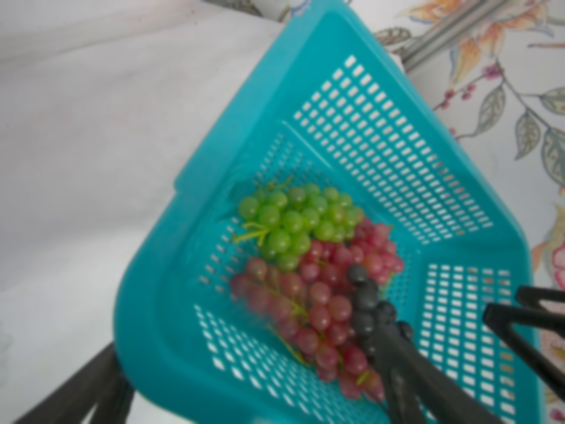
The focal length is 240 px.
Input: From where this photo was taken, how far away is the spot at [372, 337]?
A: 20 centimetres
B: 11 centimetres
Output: A: 20 centimetres
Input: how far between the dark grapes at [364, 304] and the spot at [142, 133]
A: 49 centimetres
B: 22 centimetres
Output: B: 22 centimetres
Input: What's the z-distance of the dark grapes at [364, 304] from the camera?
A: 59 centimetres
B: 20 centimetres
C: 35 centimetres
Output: B: 20 centimetres
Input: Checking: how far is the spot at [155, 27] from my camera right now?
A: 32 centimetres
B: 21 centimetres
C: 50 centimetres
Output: B: 21 centimetres
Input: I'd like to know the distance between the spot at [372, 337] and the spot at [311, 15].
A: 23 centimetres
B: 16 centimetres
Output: A: 23 centimetres
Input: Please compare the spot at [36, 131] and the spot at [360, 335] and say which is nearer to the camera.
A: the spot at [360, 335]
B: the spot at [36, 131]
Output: B: the spot at [36, 131]
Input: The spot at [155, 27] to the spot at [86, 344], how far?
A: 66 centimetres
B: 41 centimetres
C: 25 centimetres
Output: C: 25 centimetres
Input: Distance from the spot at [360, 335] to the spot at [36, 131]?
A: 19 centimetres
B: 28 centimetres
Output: B: 28 centimetres
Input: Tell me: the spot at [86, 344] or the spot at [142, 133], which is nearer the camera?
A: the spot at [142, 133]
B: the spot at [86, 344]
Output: B: the spot at [86, 344]
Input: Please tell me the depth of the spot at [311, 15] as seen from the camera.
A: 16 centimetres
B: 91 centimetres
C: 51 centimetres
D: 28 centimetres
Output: A: 16 centimetres
